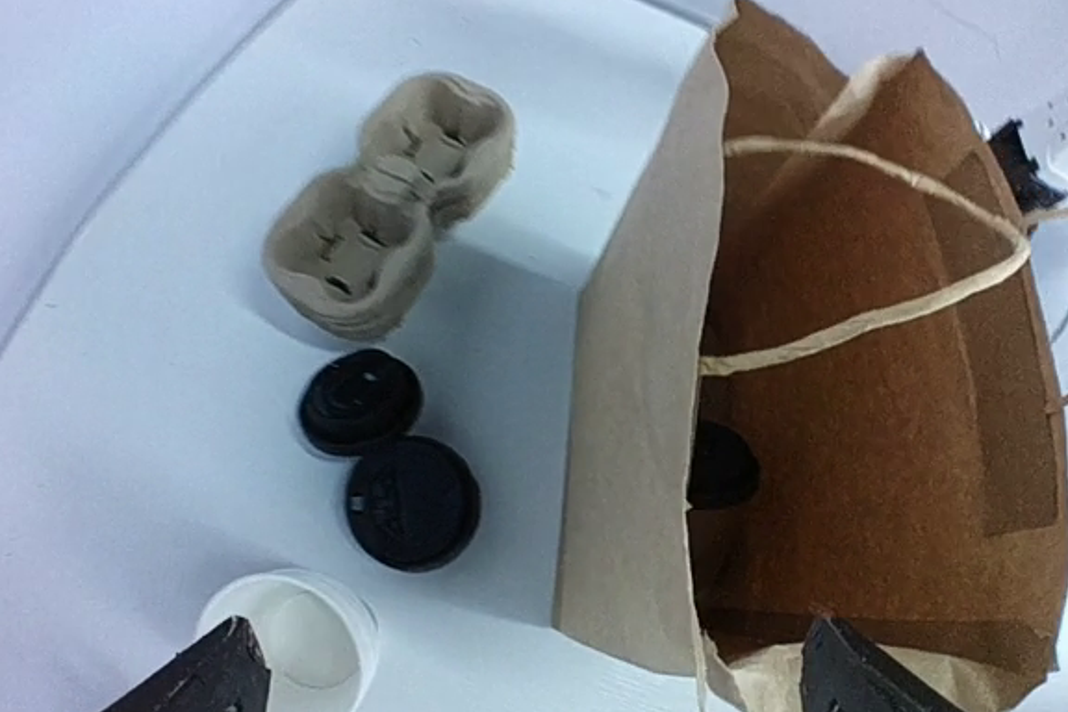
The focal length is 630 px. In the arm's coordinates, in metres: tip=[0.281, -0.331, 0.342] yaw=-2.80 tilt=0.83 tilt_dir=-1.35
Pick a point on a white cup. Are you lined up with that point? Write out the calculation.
White cup: at (316, 629)
Going straight down, the gripper lands at: (475, 601)
Gap right in the picture ≈ -0.101 m
Gap up in the picture ≈ -0.022 m
Picture right, in the arm's axes = (cos(yaw), sin(yaw)) = (cos(-2.80), sin(-2.80)) = (-0.942, -0.335)
Picture up, in the arm's axes = (-sin(yaw), cos(yaw)) = (0.335, -0.942)
Move = gap right × picture right + gap up × picture up = -0.101 × (-0.942, -0.335) + (-0.022) × (0.335, -0.942) = (0.088, 0.055) m
Target = tip + move = (0.281, -0.331) + (0.088, 0.055) = (0.369, -0.276) m
Length of the move = √(0.088² + 0.055²) = 0.104 m
Lined up (within 0.02 m)? 0.104 ≥ 0.02, so no
